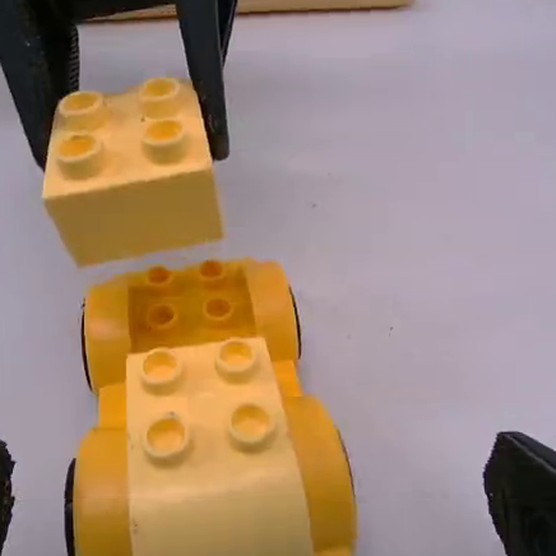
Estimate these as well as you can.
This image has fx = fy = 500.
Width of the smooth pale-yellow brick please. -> The estimated width of the smooth pale-yellow brick is 3.1 cm.
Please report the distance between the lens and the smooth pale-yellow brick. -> The photo places the smooth pale-yellow brick at a depth of 9.6 cm.
